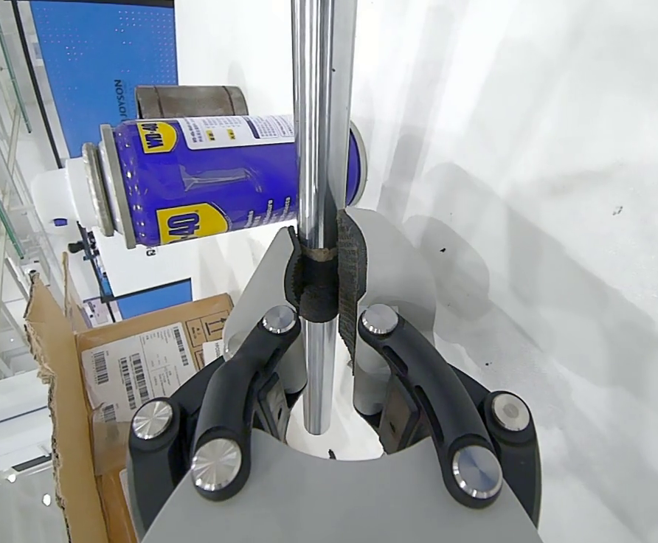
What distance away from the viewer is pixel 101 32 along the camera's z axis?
213.5cm

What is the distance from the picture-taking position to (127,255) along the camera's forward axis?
3.454 metres

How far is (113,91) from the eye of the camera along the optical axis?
241.5 centimetres

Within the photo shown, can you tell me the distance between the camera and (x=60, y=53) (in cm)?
213.7

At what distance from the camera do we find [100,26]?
6.934 feet
